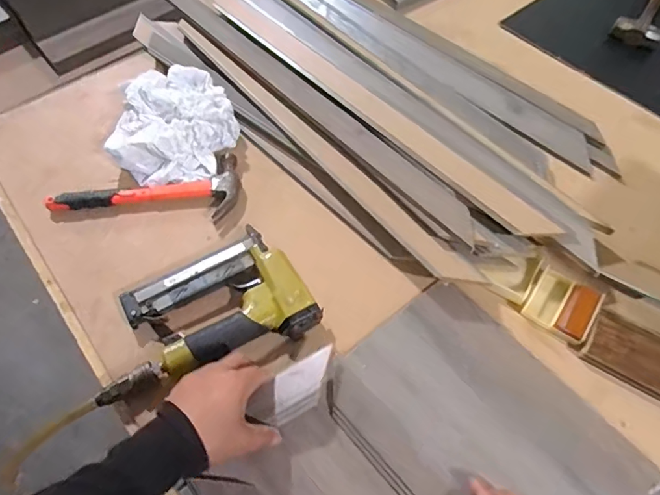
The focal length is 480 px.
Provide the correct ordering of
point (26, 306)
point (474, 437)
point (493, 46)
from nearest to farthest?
point (474, 437) → point (493, 46) → point (26, 306)

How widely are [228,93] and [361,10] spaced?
301 millimetres

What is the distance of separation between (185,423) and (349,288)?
1.393ft

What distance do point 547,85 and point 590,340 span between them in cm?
40.9

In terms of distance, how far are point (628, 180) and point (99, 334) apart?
699 millimetres

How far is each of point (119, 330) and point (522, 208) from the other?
1.589 ft

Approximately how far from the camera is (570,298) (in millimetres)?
570

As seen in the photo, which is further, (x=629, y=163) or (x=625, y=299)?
(x=629, y=163)

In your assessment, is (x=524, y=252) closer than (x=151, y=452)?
No

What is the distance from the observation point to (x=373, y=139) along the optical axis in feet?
2.05

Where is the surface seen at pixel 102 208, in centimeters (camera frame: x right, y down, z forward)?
(-30.2, -5.1, 60.8)

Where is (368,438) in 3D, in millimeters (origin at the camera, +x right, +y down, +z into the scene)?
(35, 182, 464)

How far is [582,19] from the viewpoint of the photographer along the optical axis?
851mm

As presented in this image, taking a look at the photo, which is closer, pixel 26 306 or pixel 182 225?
pixel 182 225

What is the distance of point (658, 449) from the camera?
19.87 inches

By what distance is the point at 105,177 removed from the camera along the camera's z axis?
0.65 metres

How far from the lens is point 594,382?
1.748 ft

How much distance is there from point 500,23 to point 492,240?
482 mm

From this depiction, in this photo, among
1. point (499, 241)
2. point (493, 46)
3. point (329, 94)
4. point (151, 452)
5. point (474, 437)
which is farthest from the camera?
point (493, 46)

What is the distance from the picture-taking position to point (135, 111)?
64.2cm

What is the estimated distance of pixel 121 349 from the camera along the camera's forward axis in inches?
20.26

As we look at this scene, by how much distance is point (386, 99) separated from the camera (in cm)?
67.8

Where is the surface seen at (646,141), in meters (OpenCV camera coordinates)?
(0.428, -0.144, 0.690)
